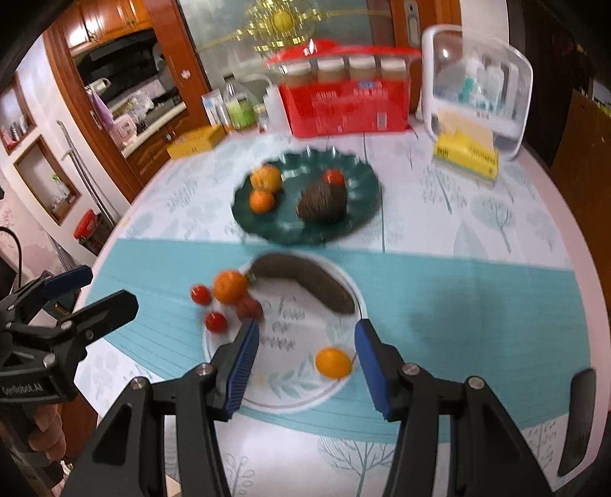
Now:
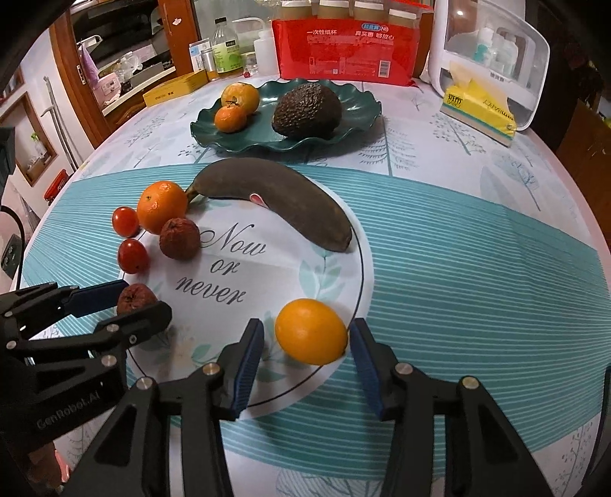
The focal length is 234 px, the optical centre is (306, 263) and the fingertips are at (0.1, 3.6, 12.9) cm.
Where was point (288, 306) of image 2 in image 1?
[321, 350]
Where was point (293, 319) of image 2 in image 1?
[323, 358]
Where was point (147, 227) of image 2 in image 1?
[223, 303]
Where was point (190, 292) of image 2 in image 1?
[261, 343]
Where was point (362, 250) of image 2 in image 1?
[361, 311]
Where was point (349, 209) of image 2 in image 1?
[354, 283]
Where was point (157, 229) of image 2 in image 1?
[231, 304]
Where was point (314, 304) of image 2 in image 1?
[334, 350]
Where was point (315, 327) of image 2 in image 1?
[335, 360]
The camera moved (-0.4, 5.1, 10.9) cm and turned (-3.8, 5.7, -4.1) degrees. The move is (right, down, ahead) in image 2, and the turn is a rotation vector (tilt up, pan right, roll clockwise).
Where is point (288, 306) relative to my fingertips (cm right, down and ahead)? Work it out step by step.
In image 1: (321, 350)
Lens distortion: too large to triangulate
Depth: about 11.7 cm
Right of the camera = (x - centre x) * depth / focal length = (288 - 306) * 11.7 / 234 = -0.9 cm
Down from the camera = (y - centre y) * depth / focal length = (306 - 263) * 11.7 / 234 = 2.1 cm
From the fingertips = (right, down, depth) - fingertips = (-0.9, 2.1, 11.7) - (0.1, 3.6, 12.9) = (-1.0, -1.5, -1.2) cm
Would the fingertips close on that exact spot? maybe
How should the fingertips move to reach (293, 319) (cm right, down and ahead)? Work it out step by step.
In image 1: (323, 358)
Lens distortion: too large to triangulate
Depth: about 11.0 cm
Right of the camera = (x - centre x) * depth / focal length = (293 - 306) * 11.0 / 234 = -0.6 cm
Down from the camera = (y - centre y) * depth / focal length = (319 - 263) * 11.0 / 234 = 2.6 cm
From the fingertips = (right, down, depth) - fingertips = (-0.6, 2.6, 11.0) - (0.1, 3.6, 12.9) = (-0.7, -1.0, -1.9) cm
Would the fingertips close on that exact spot? maybe
